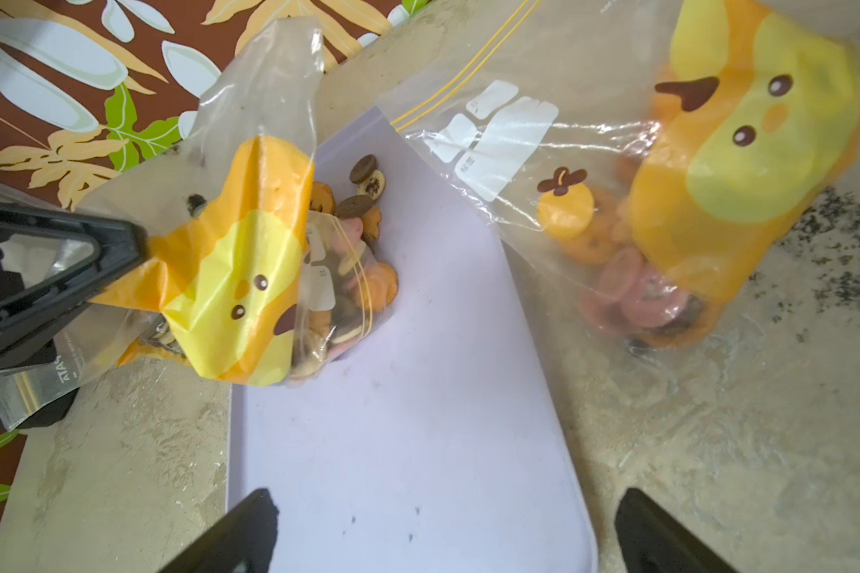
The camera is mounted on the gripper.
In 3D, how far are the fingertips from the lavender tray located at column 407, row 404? Around 14.7 cm.
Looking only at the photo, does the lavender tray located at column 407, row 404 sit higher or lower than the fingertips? Higher.
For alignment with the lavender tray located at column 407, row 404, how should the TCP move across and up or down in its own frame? 2.7 cm to the left, 7.3 cm down.
